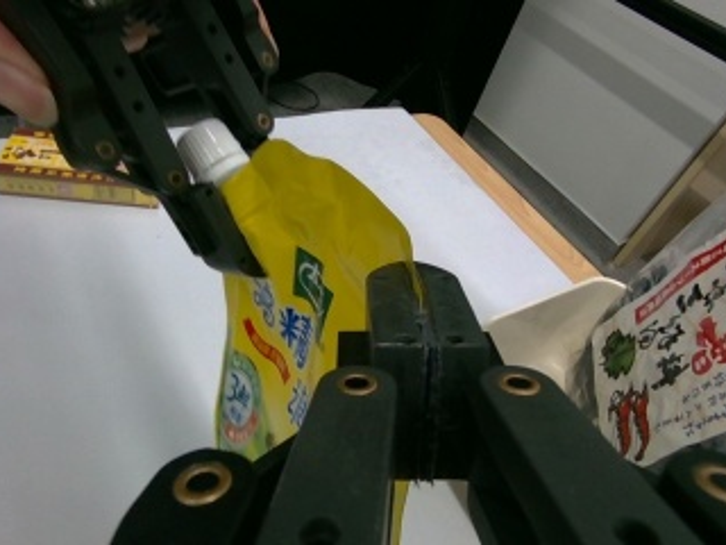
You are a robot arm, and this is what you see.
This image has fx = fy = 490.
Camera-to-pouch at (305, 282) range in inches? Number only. 6.4
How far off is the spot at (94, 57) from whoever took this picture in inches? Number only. 5.4
